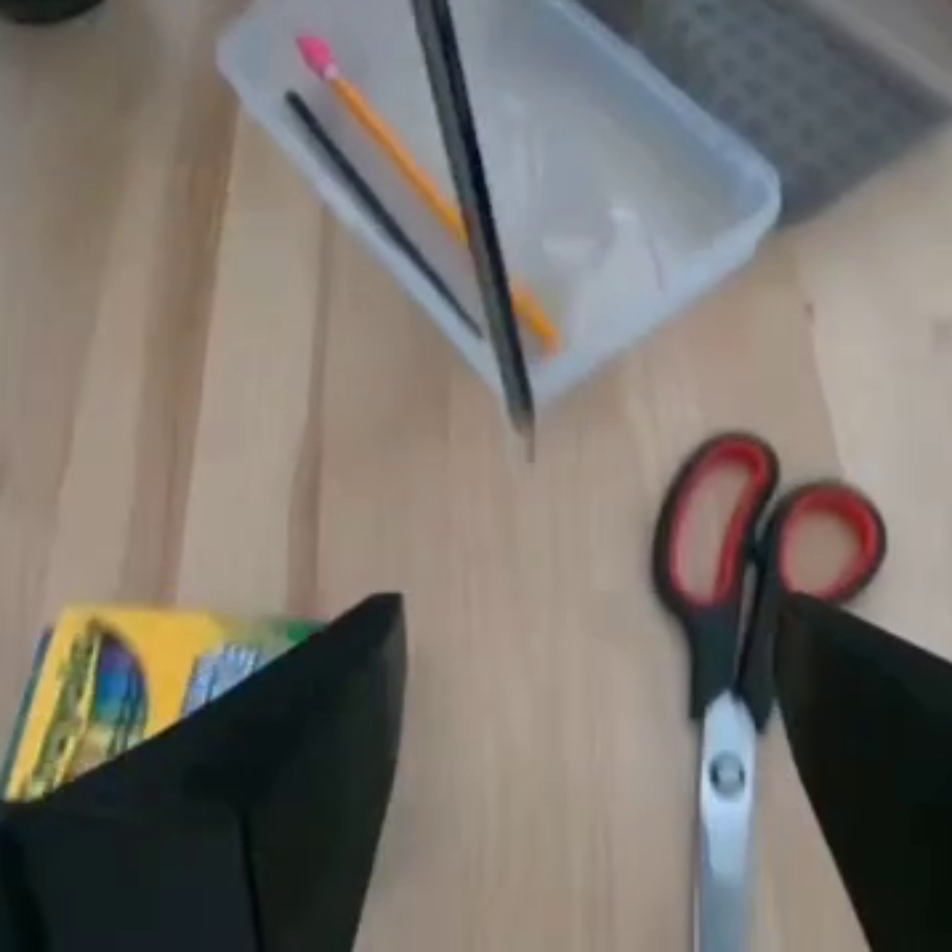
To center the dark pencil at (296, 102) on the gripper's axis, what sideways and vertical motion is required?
10.3 centimeters to the left and 7.8 centimeters up.
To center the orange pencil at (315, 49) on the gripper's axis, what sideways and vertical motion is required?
9.4 centimeters to the left and 10.0 centimeters up.
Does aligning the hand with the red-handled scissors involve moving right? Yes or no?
Yes
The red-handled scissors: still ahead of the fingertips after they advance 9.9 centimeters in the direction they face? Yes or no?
Yes
